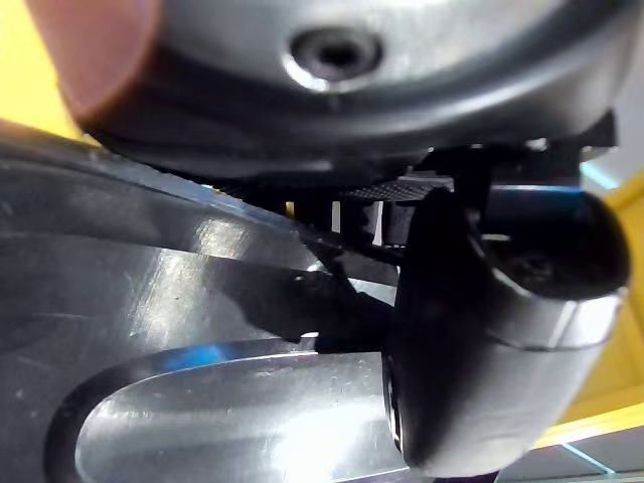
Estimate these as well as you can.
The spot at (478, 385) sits 6.3 cm from the camera.
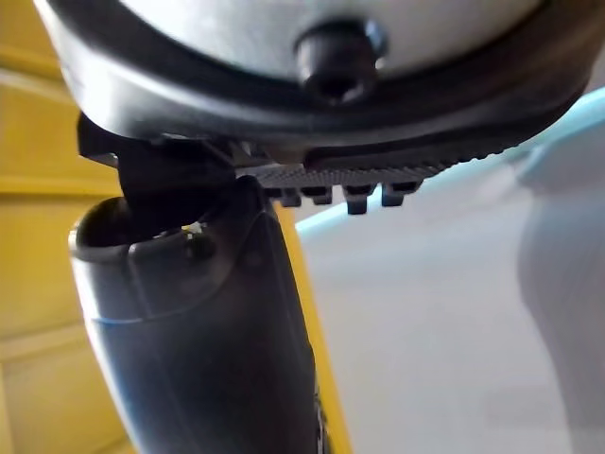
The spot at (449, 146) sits 6.3 cm from the camera.
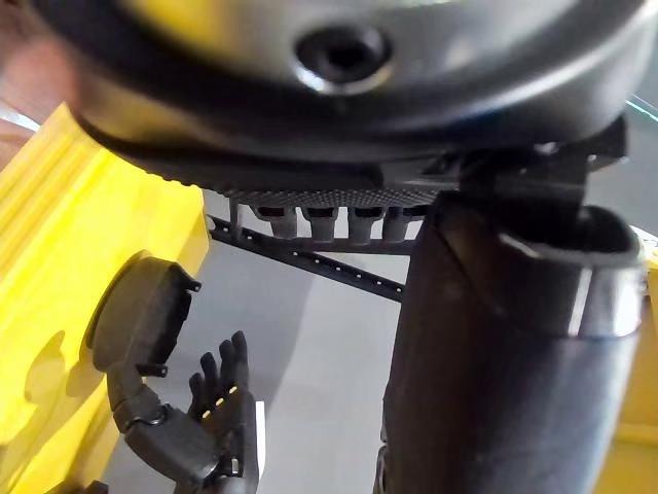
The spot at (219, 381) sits 34.0 cm from the camera.
